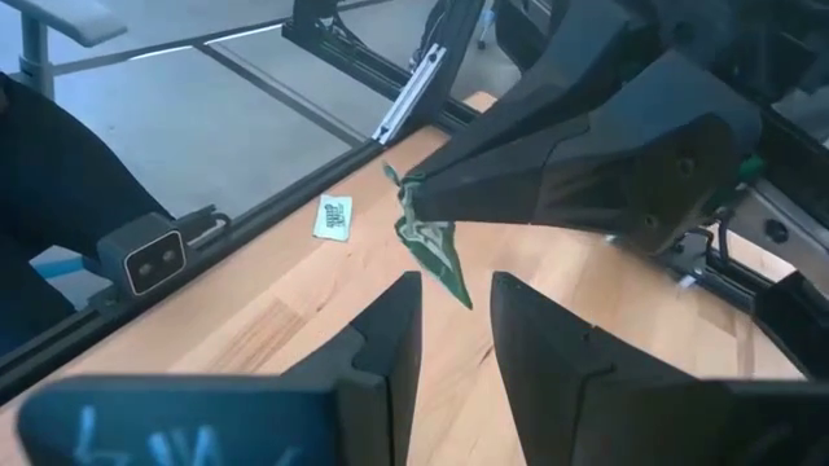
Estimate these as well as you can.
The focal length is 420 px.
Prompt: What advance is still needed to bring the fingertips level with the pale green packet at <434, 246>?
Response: 0.018 m

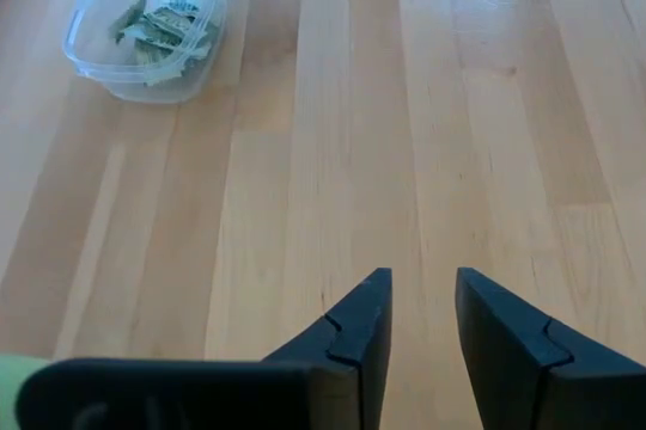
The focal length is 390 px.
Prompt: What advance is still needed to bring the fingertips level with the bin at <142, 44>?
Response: 0.234 m

